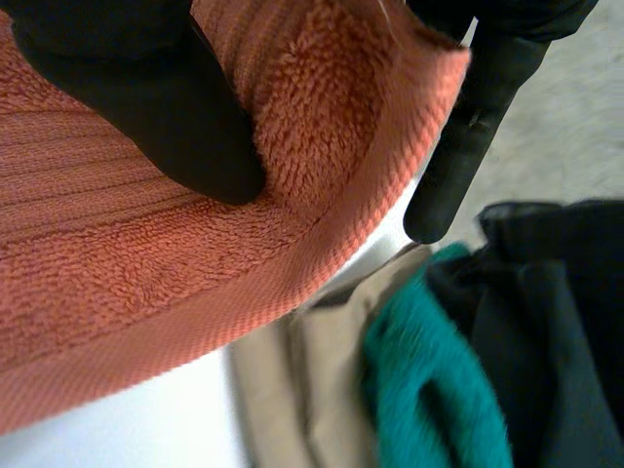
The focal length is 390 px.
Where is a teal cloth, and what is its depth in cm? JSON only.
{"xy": [412, 331], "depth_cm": 16.9}
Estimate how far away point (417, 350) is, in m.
0.161
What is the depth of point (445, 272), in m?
0.218
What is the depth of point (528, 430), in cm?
14.4
